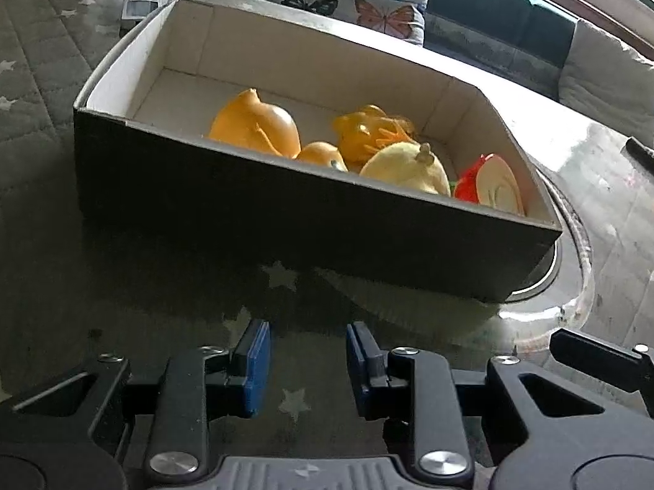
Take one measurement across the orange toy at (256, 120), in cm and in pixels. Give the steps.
Physical size ≈ 4.8 cm
Edges: (219, 110), (297, 131)
Size in pixels = √((297 - 219)² + (131 - 110)²) = 81 px
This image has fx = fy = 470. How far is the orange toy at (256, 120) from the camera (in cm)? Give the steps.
Depth = focal length · physical size / size in pixels = 470 · 4.8 / 81 = 27.9 cm
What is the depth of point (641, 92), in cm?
161.8
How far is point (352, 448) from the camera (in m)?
0.191
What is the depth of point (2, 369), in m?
0.167
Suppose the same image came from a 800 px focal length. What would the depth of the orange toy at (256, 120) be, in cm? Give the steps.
Depth = focal length · physical size / size in pixels = 800 · 4.8 / 81 = 47.4 cm
